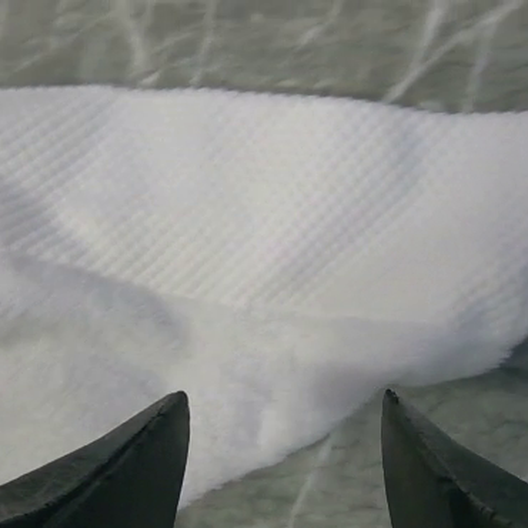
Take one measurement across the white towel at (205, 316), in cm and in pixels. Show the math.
True size ≈ 14.9 cm
Opposite edges: (201, 91), (209, 490)
Size in pixels = √((209 - 201)² + (490 - 91)²) = 399 px
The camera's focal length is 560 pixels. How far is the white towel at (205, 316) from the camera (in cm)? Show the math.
Distance = focal length · true size / size in pixels = 560 · 14.9 / 399 = 20.9 cm
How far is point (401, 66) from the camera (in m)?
0.192
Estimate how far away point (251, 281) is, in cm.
19.8
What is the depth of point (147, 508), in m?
0.111
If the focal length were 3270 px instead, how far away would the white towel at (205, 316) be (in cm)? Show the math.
Distance = focal length · true size / size in pixels = 3270 · 14.9 / 399 = 122.1 cm
